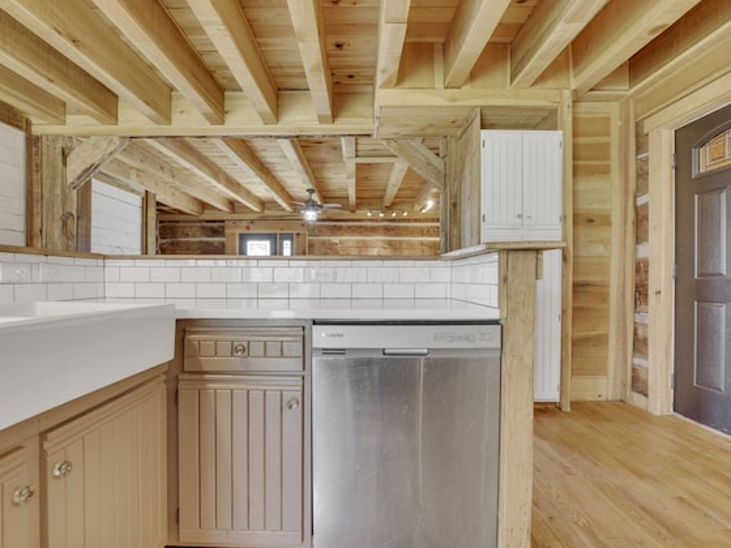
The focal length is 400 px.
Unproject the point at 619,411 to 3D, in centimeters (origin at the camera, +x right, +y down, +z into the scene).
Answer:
(176, 96, 283)

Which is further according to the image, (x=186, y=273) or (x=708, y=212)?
(x=708, y=212)

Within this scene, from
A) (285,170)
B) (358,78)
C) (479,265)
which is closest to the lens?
(479,265)

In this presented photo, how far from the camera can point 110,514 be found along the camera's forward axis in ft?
3.55

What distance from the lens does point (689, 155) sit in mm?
2669

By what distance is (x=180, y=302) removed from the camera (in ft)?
6.35

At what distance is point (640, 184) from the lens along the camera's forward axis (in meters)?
2.95

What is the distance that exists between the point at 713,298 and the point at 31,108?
4215mm

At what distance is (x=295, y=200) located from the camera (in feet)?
21.3

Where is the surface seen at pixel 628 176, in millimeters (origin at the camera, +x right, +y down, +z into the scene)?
(1929, -716, 2985)

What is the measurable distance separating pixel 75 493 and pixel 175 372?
1.48ft

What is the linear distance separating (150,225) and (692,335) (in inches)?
202

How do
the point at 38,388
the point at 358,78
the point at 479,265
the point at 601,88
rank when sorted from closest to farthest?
the point at 38,388, the point at 479,265, the point at 358,78, the point at 601,88

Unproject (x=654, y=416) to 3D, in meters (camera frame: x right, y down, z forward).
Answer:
(1.95, 0.97, 2.76)

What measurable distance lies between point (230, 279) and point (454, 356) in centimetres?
124

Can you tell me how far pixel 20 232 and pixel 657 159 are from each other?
4.19 meters

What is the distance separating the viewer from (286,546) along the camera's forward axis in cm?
138

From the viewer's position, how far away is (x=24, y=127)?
7.65 feet

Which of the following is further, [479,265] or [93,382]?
[479,265]

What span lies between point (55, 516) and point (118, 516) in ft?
0.78

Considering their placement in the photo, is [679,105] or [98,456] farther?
[679,105]

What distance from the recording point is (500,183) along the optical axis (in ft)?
7.39

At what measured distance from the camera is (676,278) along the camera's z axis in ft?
9.10
